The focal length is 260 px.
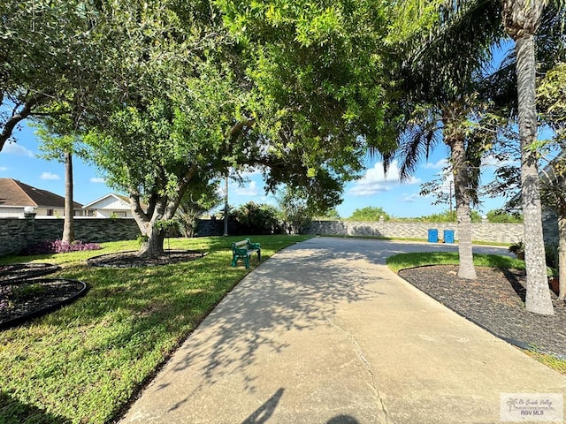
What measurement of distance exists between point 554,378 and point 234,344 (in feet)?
10.8

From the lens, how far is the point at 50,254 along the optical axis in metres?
9.90

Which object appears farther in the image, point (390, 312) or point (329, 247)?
point (329, 247)

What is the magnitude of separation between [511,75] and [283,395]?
8.24 meters

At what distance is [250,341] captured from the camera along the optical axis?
3252mm

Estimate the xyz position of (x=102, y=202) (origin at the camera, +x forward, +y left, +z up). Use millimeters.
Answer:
(32656, 22893, 1175)

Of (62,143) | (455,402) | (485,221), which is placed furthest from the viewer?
(485,221)

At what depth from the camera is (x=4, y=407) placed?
6.64ft

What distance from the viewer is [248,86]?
6012 millimetres

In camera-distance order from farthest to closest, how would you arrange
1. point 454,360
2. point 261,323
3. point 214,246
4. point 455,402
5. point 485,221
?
1. point 485,221
2. point 214,246
3. point 261,323
4. point 454,360
5. point 455,402

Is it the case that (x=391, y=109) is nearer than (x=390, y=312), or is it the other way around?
(x=390, y=312)

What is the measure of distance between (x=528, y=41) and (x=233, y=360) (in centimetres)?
655

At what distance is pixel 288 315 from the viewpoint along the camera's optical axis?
13.5 feet

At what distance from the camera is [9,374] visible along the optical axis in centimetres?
242

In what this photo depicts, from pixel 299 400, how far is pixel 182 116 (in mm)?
5170

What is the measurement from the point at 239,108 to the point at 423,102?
5.12m

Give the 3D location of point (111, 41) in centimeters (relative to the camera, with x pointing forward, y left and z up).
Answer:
(343, 227, 227)

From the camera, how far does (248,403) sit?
2.15 m

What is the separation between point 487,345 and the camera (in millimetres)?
3199

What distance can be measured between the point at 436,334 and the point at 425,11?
5150 mm

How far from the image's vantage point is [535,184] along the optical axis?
4188 millimetres

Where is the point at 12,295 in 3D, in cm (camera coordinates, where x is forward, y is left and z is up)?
(442, 463, -143)

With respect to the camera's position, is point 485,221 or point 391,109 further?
point 485,221
